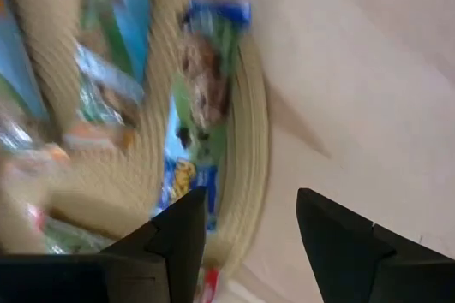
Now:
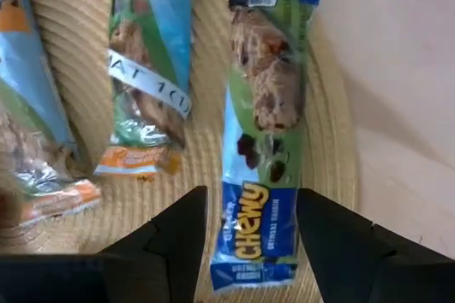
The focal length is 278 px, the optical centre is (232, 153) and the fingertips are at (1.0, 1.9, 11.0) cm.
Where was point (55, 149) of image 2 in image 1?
[29, 119]
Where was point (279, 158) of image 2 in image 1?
[206, 143]
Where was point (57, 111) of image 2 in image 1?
[31, 86]
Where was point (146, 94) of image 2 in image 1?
[107, 83]
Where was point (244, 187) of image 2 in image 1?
[178, 161]
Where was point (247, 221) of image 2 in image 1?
[179, 186]
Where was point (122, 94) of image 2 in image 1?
[87, 81]
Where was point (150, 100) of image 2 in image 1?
[110, 88]
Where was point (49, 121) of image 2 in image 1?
[24, 94]
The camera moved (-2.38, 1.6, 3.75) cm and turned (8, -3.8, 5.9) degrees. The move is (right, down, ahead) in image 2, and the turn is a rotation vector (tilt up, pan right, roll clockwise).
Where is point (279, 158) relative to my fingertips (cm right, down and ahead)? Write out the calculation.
In image 1: (206, 143)
Lens distortion: small
With the camera's turn undone = (206, 143) rotated by (-8, 3.8, -5.9) degrees = (226, 184)
Disparity in x = 226 − 279 = -53 px
Pixels from centre = 226 − 232 = -6 px
Depth = (focal length × move right − pixels from centre × move ahead) ÷ disparity = (278 × (-2.38) − (-6) × 3.75) ÷ (-53) = (-661.64 − (-22.5)) ÷ (-53) = -639.14 ÷ (-53) = 12.1 cm
Right of the camera = (x − centre x) × depth ÷ focal length = (279 − 232) × 12.1 ÷ 278 = 2.0 cm
Down from the camera = (y − centre y) × depth ÷ focal length = (158 − 153) × 12.1 ÷ 278 = 0.2 cm
From the fingertips = (right, down, depth) − fingertips = (2.0, 0.2, 12.1) − (1.0, 1.9, 11.0) = (1.0, -1.7, 1.1) cm
Is that point where the fingertips would close? no
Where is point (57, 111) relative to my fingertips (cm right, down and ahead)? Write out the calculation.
In image 1: (31, 86)
Lens distortion: small
With the camera's turn undone = (31, 86) rotated by (-8, 3.8, -5.9) degrees = (58, 147)
Disparity in y = 147 − 111 = 36 px
Pixels from centre = 147 − 153 = -6 px
Depth = (focal length × move down − pixels from centre × move ahead) ÷ disparity = (278 × 1.6 − (-6) × 3.75) ÷ 36 = (444.8 − (-22.5)) ÷ 36 = 467.3 ÷ 36 = 13.0 cm
Right of the camera = (x − centre x) × depth ÷ focal length = (57 − 232) × 13.0 ÷ 278 = -8.2 cm
Down from the camera = (y − centre y) × depth ÷ focal length = (111 − 153) × 13.0 ÷ 278 = -2.0 cm
From the fingertips = (right, down, depth) − fingertips = (-8.2, -2.0, 13.0) − (1.0, 1.9, 11.0) = (-9.2, -3.9, 2.0) cm
Is that point where the fingertips would close? no
